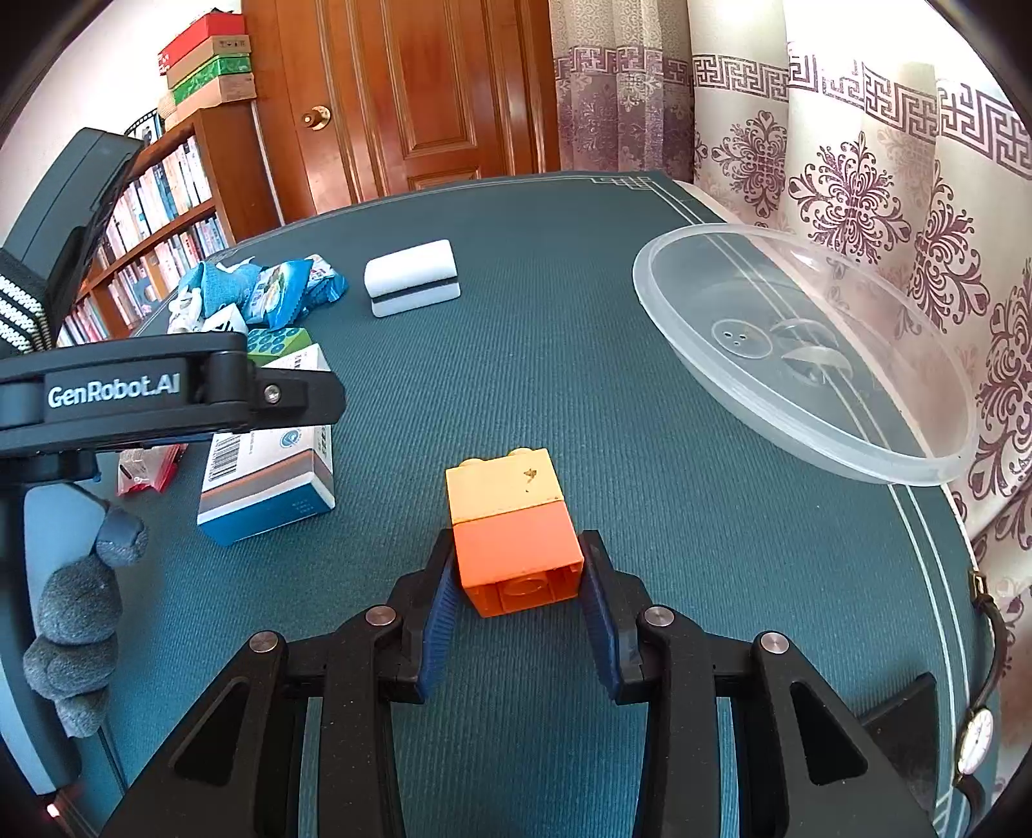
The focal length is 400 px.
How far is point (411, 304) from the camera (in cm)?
24.0
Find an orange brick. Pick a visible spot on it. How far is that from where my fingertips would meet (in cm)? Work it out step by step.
Where the fingertips would meet: at (521, 546), depth ≈ 12.9 cm
Orange brick: at (521, 559), depth ≈ 9.8 cm
Ahead = object depth - fingertip depth = 9.8 - 12.9 = -3.1 cm
Right of the fingertips ≈ 0.0 cm
Down from the fingertips ≈ -0.5 cm
Straight-line distance = √(ahead² + right² + down²) = √((-3.1)² + 0.0² + (-0.5)²) = 3.1 cm
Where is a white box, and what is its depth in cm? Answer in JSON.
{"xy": [266, 481], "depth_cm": 13.6}
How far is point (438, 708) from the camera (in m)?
0.098
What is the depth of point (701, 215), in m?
0.333
